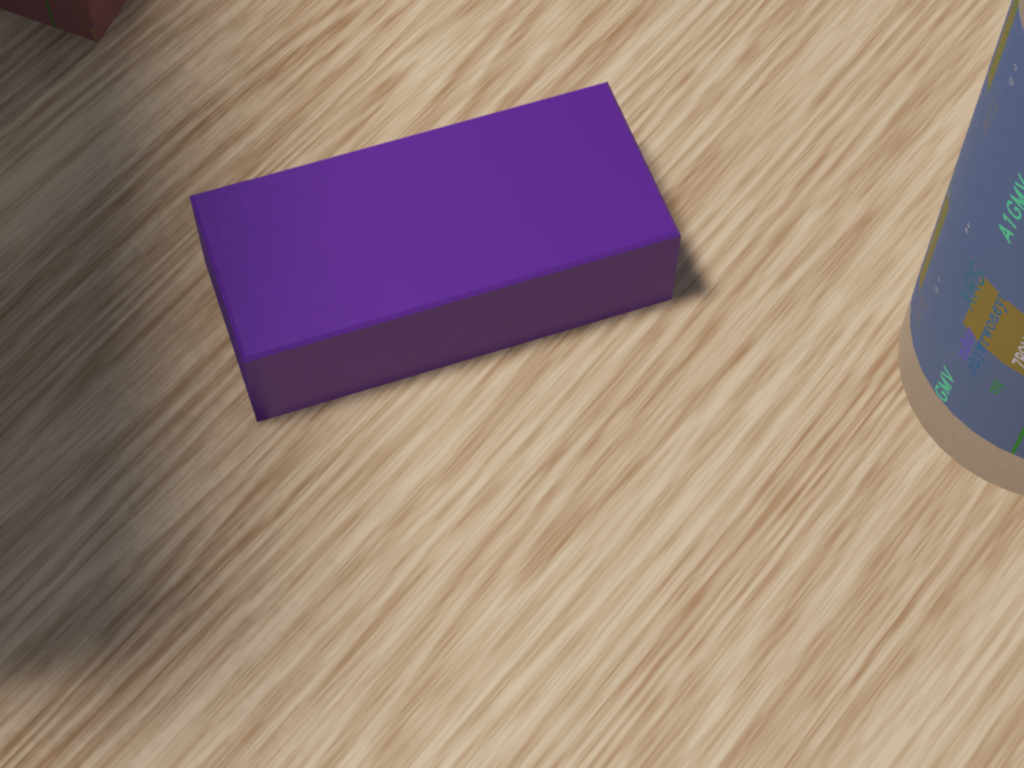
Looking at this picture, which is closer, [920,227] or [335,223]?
[335,223]

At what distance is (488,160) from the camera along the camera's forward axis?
0.432 metres

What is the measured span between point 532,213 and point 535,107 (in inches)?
1.16

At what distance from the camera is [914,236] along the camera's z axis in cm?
45.6

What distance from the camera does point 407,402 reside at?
433 mm

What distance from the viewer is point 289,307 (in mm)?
413

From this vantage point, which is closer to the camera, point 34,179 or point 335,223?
point 335,223

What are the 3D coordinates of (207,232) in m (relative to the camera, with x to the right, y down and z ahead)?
(-0.066, -0.033, 0.422)

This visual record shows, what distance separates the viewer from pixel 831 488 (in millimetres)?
422

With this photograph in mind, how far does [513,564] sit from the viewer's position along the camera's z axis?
41.3cm

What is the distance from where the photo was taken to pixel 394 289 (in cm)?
41.5

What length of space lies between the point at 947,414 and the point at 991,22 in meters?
0.125

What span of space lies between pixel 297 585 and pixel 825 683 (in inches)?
4.43

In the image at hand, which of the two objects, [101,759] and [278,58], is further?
[278,58]

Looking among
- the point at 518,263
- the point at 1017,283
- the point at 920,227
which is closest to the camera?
the point at 1017,283

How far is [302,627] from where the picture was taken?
0.405 m

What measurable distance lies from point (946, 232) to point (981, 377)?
3.1 centimetres

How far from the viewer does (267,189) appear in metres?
0.428

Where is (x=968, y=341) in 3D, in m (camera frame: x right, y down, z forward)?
(0.093, -0.009, 0.394)

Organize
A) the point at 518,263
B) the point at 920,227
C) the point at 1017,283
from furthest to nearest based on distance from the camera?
the point at 920,227 > the point at 518,263 > the point at 1017,283

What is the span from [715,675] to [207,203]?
0.150 metres

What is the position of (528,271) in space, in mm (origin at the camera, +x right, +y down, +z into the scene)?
(4, -24, 418)

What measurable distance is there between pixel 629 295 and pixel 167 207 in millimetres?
113
